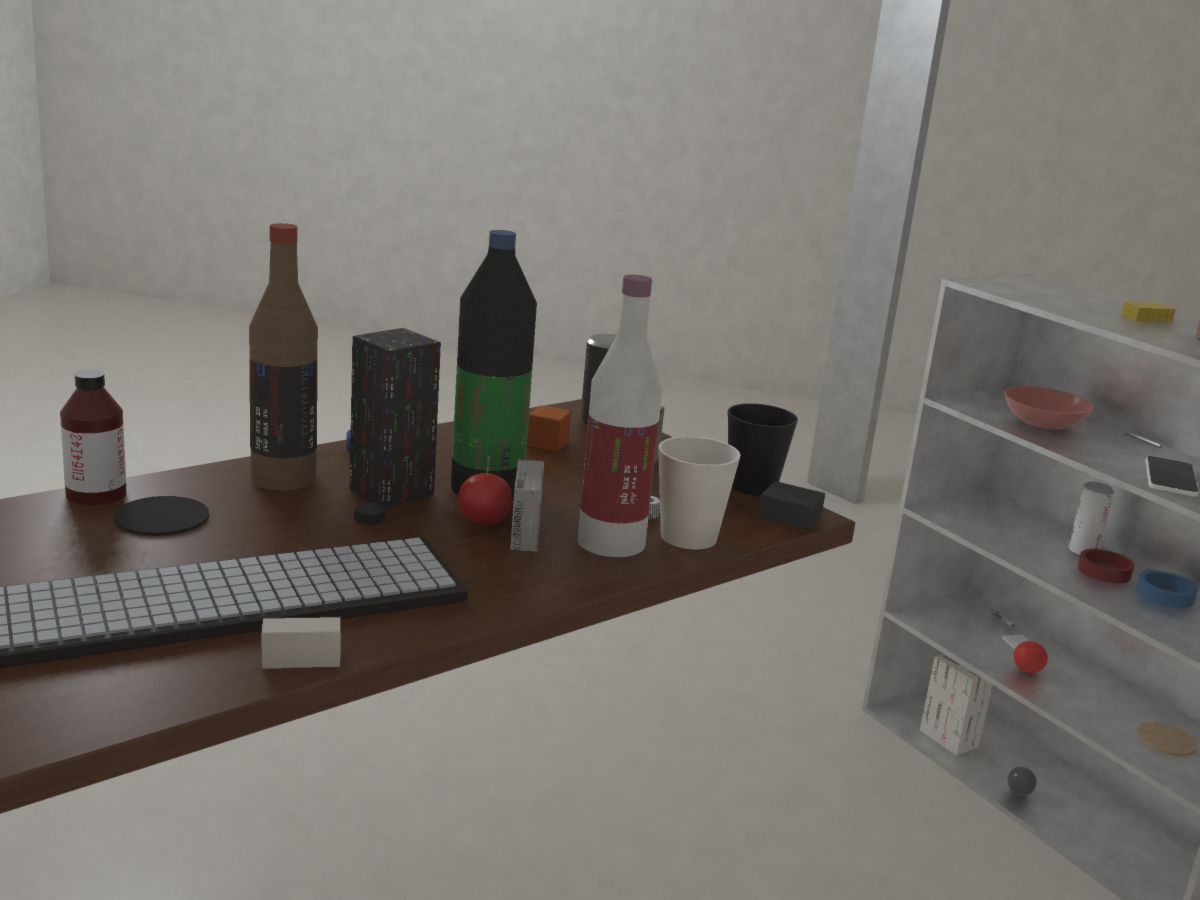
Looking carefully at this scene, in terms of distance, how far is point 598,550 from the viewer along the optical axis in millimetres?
1364

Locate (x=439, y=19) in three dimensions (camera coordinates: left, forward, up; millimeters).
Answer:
(583, 4547, 1564)

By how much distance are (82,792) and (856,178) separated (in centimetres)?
251.1

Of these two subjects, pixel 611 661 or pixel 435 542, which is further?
pixel 611 661

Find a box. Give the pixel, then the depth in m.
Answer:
(527, 505), 1.338 m

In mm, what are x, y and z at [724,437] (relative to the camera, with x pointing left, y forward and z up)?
(-416, 4178, 42)

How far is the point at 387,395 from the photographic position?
4.540ft

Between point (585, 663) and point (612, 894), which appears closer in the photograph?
point (612, 894)

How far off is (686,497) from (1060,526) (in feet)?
4.399

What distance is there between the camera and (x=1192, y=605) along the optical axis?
2.152m

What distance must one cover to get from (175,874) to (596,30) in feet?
10.925

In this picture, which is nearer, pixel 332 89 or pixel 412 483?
pixel 412 483

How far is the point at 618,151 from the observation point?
14.934 feet

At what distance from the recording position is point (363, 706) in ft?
8.130

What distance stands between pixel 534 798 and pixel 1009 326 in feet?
4.187

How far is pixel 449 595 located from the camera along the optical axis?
1.225 m

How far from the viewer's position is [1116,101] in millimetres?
4123

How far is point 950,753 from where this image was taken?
8.151ft

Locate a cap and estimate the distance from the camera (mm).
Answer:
[369, 513], 1385 mm
